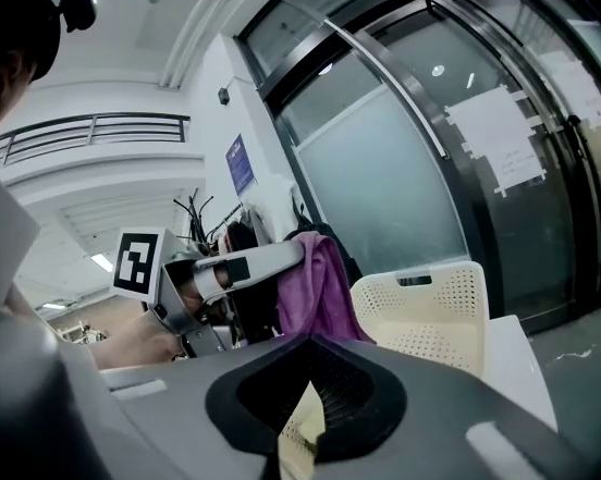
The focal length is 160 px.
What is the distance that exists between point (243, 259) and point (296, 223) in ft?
2.385

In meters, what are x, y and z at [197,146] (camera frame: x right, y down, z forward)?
(-1.326, -1.211, 1.811)

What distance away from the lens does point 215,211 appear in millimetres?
1730

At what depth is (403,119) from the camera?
0.811 meters

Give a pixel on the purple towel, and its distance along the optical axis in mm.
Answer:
[318, 285], 158 mm

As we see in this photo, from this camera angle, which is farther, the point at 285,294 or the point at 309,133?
the point at 309,133

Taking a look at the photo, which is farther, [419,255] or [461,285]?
[419,255]

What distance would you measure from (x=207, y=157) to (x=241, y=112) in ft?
2.621

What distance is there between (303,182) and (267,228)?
24.18 inches

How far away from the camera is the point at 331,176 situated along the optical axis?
47.72 inches

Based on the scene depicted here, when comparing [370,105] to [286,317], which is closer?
[286,317]

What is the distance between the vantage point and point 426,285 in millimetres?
263

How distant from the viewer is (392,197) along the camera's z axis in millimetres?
968

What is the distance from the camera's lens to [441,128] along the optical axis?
639 mm

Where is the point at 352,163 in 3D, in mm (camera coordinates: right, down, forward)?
(361, -547, 1092)

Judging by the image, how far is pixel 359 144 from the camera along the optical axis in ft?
3.378

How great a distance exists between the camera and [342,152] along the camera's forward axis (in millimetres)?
1123

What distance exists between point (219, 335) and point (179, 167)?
2264 mm
